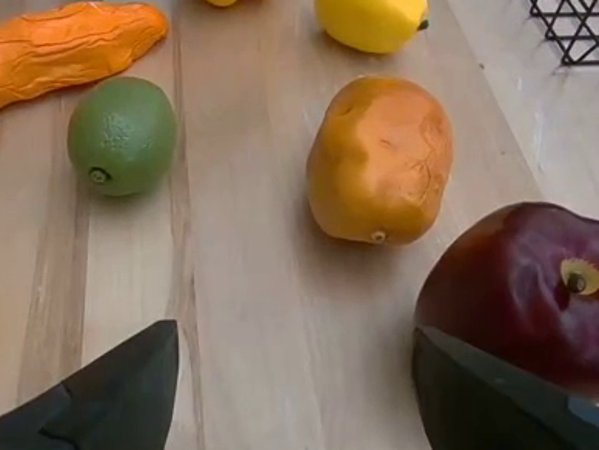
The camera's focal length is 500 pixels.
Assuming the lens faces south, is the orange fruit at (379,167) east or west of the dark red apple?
east

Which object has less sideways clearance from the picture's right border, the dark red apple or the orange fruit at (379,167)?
the dark red apple

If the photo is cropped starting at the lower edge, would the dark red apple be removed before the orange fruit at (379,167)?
yes

